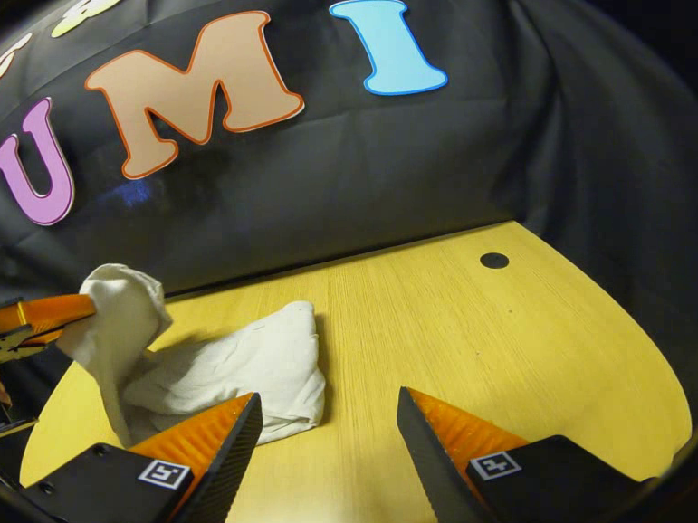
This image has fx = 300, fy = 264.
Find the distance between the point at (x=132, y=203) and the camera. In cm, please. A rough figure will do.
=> Around 46 centimetres
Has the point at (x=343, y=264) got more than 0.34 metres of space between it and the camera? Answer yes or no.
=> Yes
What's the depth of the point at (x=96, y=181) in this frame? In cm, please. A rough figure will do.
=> Around 40 centimetres
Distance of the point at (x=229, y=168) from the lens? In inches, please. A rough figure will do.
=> Around 18 inches
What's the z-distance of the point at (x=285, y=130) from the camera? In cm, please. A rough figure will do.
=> Around 45 centimetres
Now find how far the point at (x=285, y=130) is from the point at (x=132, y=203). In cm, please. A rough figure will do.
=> Around 35 centimetres
